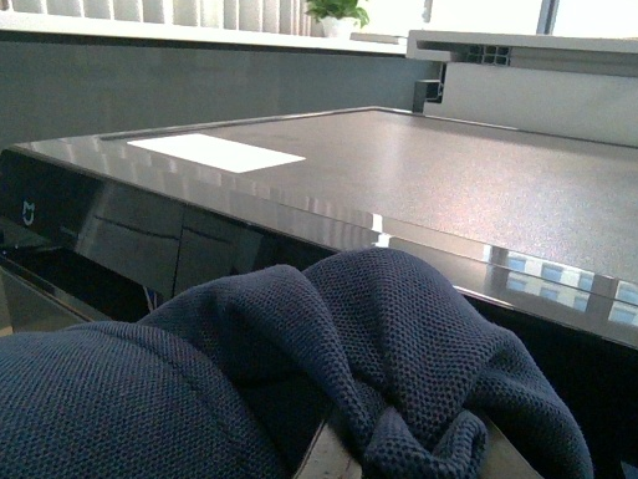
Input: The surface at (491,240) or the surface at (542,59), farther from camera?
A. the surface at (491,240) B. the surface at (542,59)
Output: B.
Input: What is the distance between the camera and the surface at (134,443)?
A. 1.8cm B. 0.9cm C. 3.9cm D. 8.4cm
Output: D.
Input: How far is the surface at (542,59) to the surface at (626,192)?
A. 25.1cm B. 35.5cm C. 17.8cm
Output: B.
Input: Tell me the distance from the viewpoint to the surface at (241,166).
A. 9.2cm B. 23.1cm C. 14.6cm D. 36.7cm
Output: D.
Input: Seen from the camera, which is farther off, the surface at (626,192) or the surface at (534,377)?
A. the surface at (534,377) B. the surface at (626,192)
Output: B.
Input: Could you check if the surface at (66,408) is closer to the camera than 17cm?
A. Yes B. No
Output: A.
